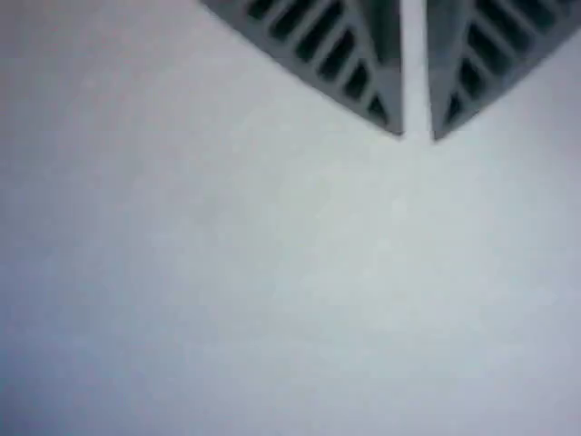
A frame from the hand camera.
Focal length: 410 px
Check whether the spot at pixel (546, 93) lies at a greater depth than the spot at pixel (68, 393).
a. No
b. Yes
b. Yes
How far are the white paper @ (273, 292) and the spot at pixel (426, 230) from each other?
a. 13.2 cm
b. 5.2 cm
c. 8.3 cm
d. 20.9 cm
c. 8.3 cm
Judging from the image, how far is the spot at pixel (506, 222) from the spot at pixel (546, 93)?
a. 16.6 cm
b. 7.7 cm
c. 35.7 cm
b. 7.7 cm
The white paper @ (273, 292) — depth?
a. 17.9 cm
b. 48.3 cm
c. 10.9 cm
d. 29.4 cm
a. 17.9 cm
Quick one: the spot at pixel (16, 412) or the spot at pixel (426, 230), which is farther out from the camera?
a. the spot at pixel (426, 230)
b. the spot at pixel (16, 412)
a. the spot at pixel (426, 230)
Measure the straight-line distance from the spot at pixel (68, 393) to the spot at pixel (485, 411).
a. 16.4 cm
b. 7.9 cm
a. 16.4 cm
